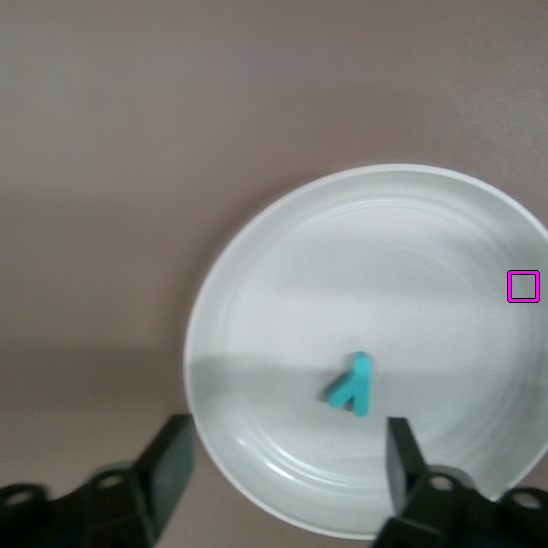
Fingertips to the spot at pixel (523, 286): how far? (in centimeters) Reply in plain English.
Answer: Something like 13.8 centimetres.
